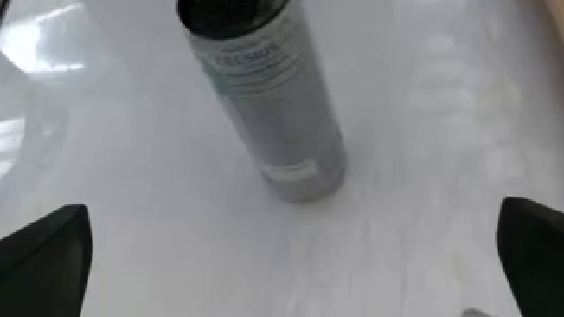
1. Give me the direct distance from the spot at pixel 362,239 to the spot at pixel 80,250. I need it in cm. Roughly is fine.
26 cm
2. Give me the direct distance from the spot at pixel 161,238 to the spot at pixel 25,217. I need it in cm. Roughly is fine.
12 cm
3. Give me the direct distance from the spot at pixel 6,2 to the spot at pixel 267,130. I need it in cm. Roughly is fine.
42 cm
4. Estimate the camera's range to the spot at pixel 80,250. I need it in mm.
93 mm
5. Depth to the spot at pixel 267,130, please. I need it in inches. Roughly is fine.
11 in
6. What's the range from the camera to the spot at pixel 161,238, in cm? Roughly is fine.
37 cm
